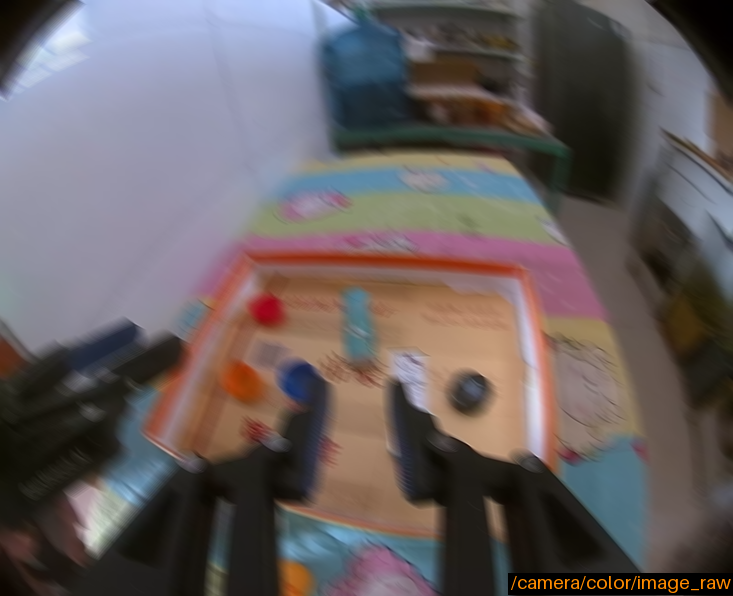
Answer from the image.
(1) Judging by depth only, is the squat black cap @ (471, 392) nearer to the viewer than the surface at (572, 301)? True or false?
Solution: true
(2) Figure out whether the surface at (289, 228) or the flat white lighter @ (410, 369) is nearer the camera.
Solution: the flat white lighter @ (410, 369)
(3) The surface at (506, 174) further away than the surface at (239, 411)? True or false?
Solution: true
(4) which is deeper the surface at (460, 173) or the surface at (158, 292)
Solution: the surface at (460, 173)
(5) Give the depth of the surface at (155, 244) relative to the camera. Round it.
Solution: 10 in
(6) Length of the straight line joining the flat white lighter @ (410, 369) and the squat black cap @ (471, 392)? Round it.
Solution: 2 in
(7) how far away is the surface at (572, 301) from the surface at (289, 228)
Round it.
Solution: 15 in
